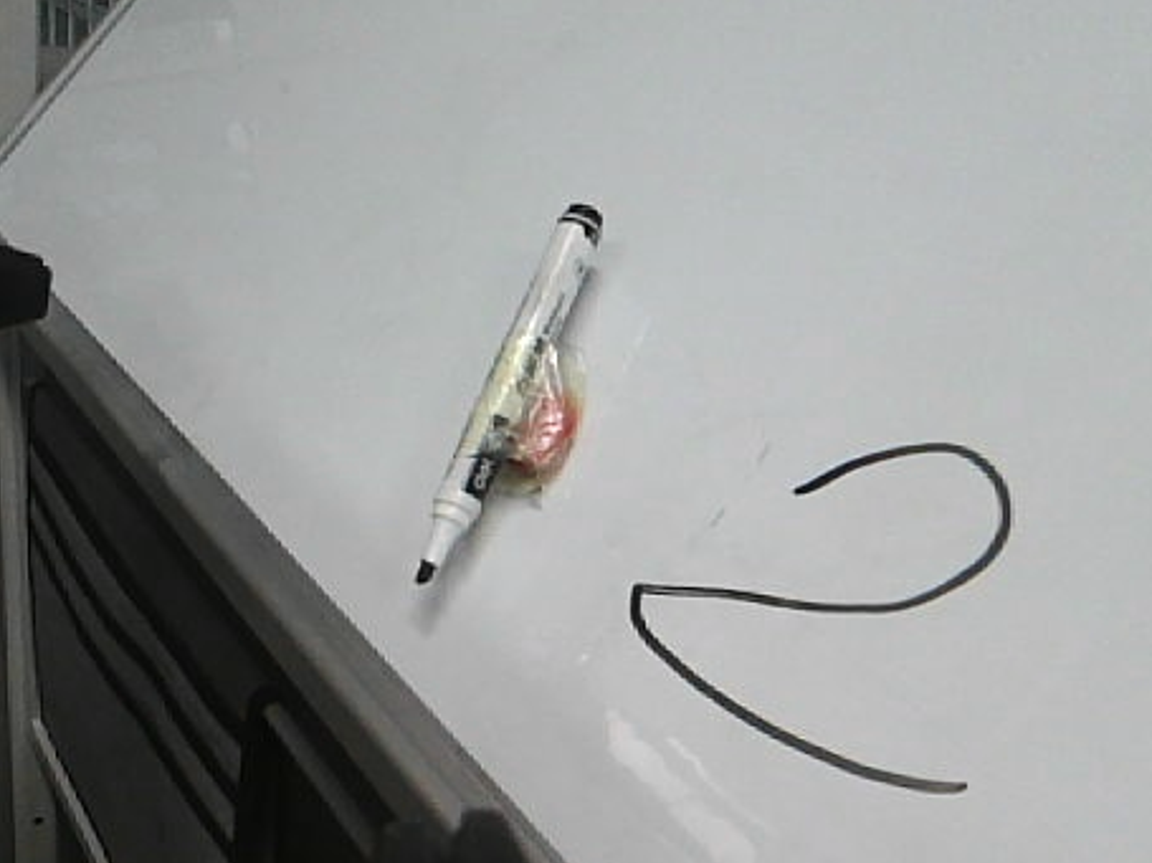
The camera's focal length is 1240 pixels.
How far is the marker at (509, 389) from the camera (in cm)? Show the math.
True span ≈ 13.6 cm
Opposite edges: (426, 581), (589, 207)
Span in the image = sqrt((589 - 426)^2 + (581 - 207)^2) = 408 px
Depth = focal length * true span / span in the image = 1240 * 13.6 / 408 = 41.3 cm
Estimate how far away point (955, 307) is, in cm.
33.0
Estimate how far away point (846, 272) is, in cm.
35.7
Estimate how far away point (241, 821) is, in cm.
57.9
